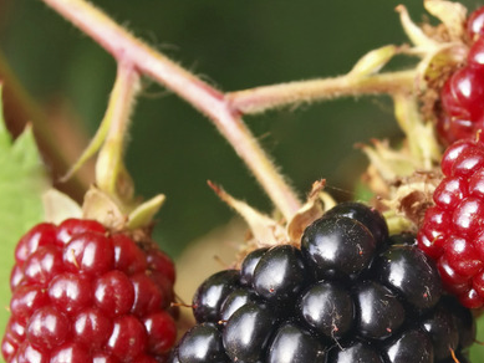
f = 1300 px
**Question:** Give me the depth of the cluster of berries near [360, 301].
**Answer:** ~85 millimeters

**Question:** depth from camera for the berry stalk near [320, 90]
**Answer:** ~98 millimeters

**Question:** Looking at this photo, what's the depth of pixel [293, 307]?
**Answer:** ~86 millimeters

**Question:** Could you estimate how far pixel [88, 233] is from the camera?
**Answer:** ~93 millimeters

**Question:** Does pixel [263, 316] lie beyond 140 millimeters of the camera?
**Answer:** no

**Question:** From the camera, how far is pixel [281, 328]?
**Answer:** ~84 millimeters

